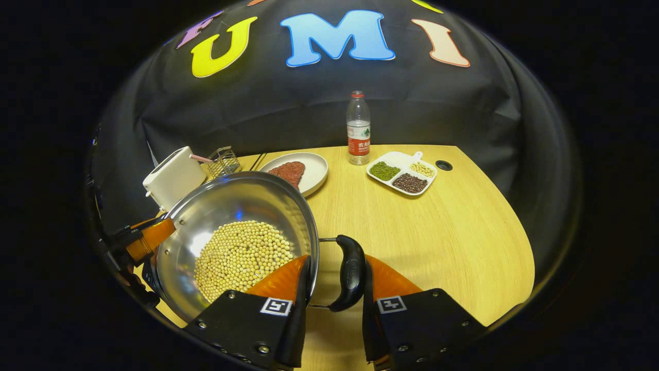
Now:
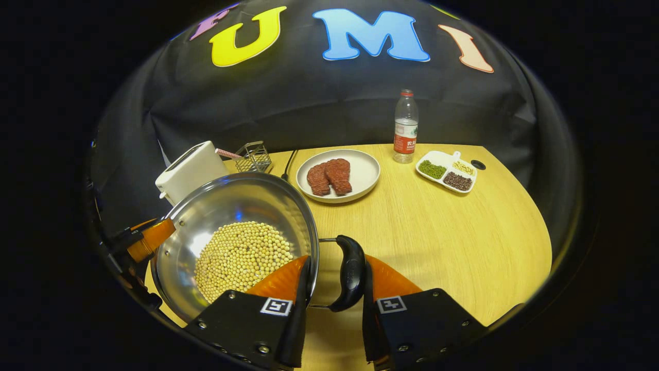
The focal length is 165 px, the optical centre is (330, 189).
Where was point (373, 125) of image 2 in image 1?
[334, 128]
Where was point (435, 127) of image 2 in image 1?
[400, 127]
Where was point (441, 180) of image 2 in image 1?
[390, 182]
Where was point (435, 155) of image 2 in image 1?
[393, 156]
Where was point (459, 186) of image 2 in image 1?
[409, 188]
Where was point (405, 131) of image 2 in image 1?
[355, 133]
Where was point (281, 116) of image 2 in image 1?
[250, 122]
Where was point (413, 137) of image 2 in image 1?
[364, 138]
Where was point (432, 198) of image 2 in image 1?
[376, 200]
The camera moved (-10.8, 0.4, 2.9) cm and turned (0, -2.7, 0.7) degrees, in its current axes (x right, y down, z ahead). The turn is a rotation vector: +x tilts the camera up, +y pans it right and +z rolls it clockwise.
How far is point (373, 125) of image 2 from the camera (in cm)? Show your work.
Same point in image 1: (334, 128)
Lens distortion: too large to triangulate
Depth by eye ≈ 50.5 cm
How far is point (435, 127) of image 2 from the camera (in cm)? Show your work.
Same point in image 1: (400, 127)
Lens distortion: too large to triangulate
Depth by eye ≈ 45.1 cm
